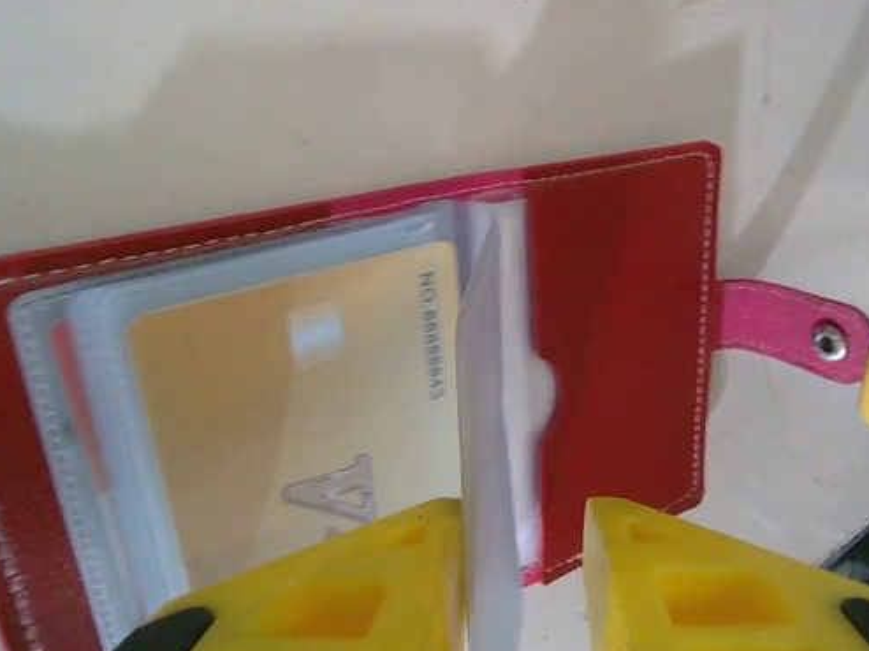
If x were measured rightward from the left edge, which of the tan credit card located at (x=299, y=394) and the image centre would have the higher x, the centre or the object? Answer in JSON.
Answer:
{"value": "the centre"}
Suppose the red card holder located at (x=628, y=298) gets flicked horizontally so it crosses the whole picture before leaving. Does it go right or left? Answer in JSON.
Answer:
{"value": "left"}
